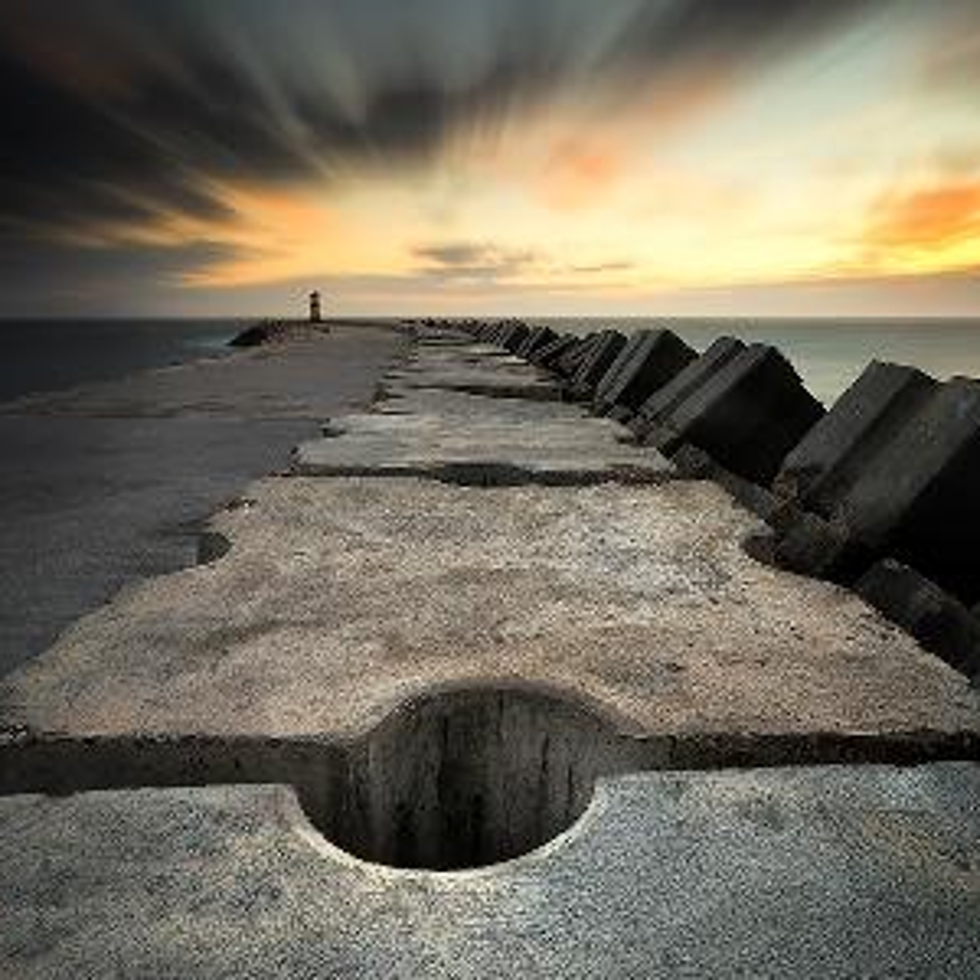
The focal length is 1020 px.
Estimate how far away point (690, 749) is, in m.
2.334
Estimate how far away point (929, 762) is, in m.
2.369
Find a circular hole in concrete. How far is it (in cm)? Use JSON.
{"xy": [475, 779], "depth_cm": 262.9}
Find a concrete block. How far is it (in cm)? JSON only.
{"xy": [465, 635], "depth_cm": 292.4}
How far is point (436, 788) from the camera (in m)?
2.580
